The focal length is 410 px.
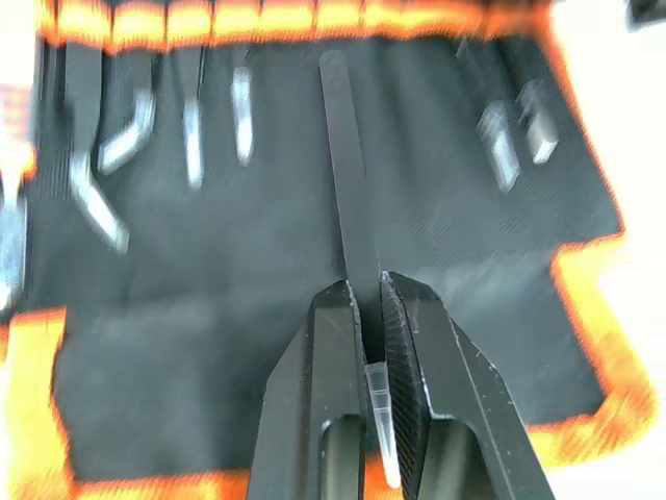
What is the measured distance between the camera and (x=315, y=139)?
0.393 ft

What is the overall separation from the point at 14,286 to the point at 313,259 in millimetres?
73

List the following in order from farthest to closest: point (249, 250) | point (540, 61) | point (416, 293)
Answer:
point (540, 61) → point (249, 250) → point (416, 293)

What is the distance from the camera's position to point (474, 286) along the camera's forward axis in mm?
109

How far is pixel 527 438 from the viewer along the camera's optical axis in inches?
2.20

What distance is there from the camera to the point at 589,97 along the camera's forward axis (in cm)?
13.5

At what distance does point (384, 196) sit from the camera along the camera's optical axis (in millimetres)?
115

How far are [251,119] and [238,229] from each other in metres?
0.035

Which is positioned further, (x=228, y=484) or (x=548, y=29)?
(x=548, y=29)

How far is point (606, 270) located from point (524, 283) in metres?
0.026

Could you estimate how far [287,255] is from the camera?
10.7 cm

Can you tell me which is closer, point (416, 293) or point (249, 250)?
point (416, 293)

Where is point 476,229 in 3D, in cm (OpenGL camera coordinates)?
(4.0, 0.6, -11.5)

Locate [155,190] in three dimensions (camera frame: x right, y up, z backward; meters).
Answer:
(-0.049, 0.016, -0.112)

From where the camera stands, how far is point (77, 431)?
3.59 inches

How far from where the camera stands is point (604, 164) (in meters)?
0.127

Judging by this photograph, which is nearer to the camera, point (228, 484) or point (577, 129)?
point (228, 484)

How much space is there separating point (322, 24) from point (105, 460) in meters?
0.134

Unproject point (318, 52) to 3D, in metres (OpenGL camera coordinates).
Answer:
(-0.005, 0.063, -0.131)

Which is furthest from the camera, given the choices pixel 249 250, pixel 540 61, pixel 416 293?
pixel 540 61

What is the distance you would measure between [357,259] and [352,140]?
0.123 ft

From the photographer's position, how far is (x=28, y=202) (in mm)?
103

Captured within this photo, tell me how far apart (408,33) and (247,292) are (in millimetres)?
100
